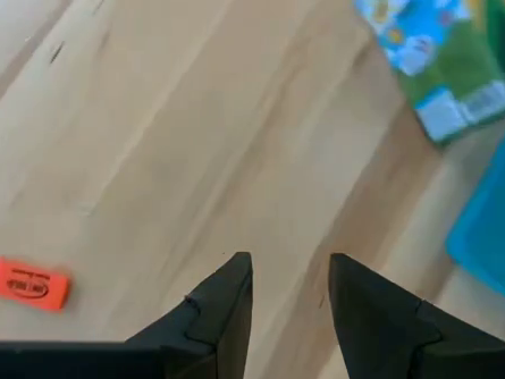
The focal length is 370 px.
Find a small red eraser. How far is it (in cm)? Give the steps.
Location: (25, 283)
Endpoints: (23, 302), (34, 266)
Span in the image = sqrt((34 - 23)^2 + (302 - 266)^2) = 38 px
True span ≈ 2.2 cm
Distance from the camera = focal length * true span / span in the image = 370 * 2.2 / 38 = 21.4 cm
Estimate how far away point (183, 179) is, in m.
0.242
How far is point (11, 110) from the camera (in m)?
0.237
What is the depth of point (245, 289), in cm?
8.4
